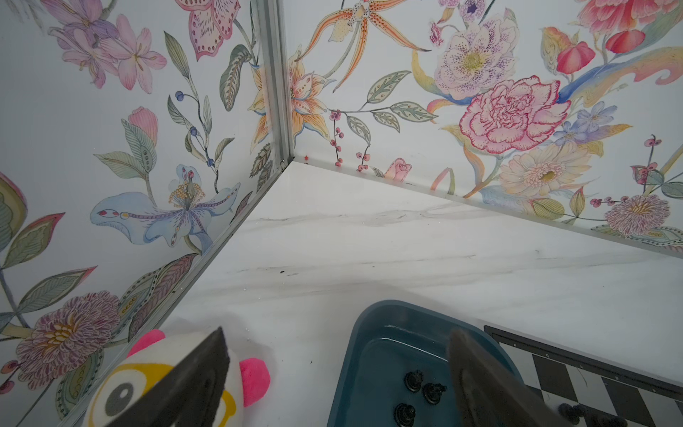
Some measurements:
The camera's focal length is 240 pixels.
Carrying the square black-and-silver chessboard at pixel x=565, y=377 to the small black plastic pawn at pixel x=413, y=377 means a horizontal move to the left in the frame.
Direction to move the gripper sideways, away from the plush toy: right.
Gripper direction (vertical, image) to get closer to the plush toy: down.
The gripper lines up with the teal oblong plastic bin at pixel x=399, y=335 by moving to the right.
